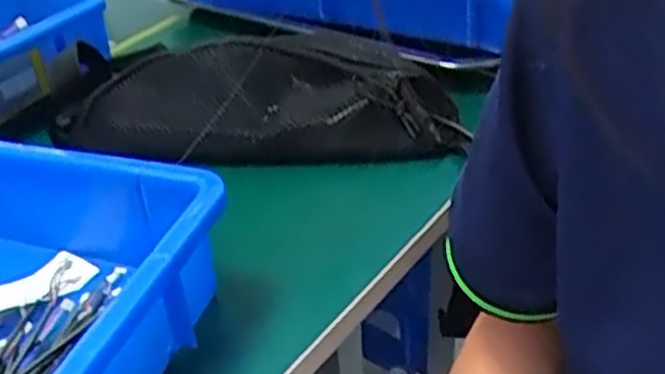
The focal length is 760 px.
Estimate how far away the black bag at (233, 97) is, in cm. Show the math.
Edges: (54, 118), (458, 108)
Real span: about 30.5 cm
Span in the image = sqrt((458 - 54)^2 + (118 - 108)^2) = 404 px
Depth = focal length * real span / span in the image = 760 * 30.5 / 404 = 57.4 cm
